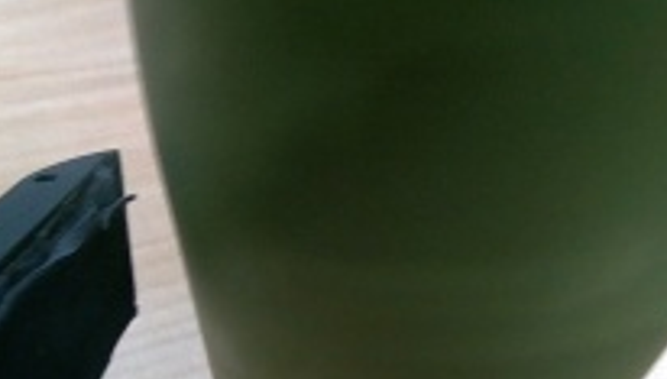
The estimated depth of pixel (283, 299) from the camera is 6.8cm.
The distance from the camera to pixel (276, 332) comes out to 7.3cm.
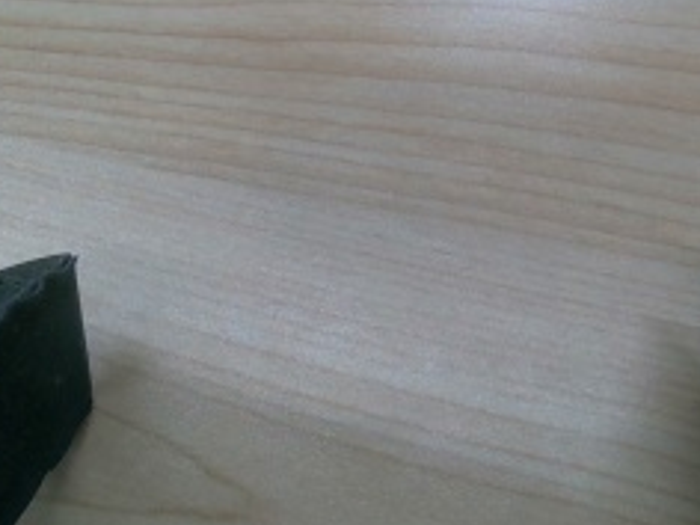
The estimated depth of pixel (559, 318) from the camera is 10.4cm.
The distance from the camera to pixel (271, 357) comes out to 10.3cm.
